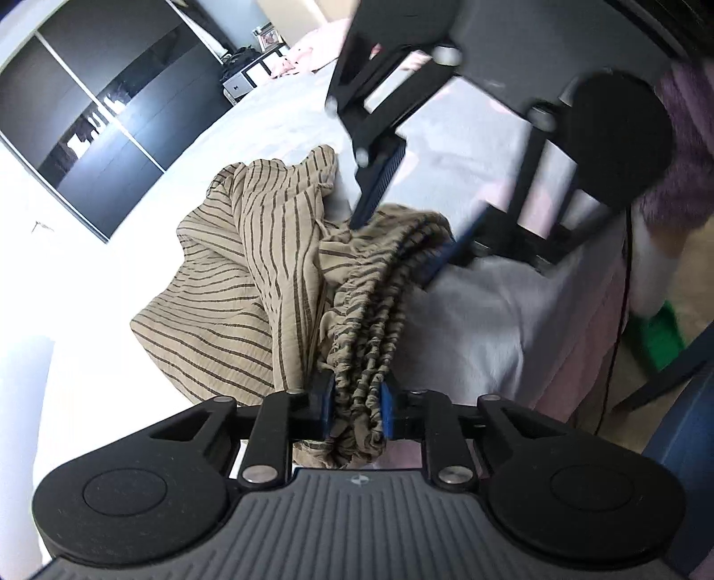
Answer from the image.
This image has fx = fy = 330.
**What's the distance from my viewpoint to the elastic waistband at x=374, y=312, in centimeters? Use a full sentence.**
Relative to the camera, the elastic waistband at x=374, y=312 sits at a depth of 15.0 centimeters.

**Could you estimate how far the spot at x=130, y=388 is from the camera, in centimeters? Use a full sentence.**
Along the camera's viewing axis, the spot at x=130, y=388 is 32.5 centimeters out.

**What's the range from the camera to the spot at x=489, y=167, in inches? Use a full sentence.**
The range from the camera to the spot at x=489, y=167 is 9.3 inches.

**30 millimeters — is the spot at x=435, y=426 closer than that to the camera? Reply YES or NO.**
NO.

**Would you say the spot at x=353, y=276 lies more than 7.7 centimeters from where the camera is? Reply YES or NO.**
YES.

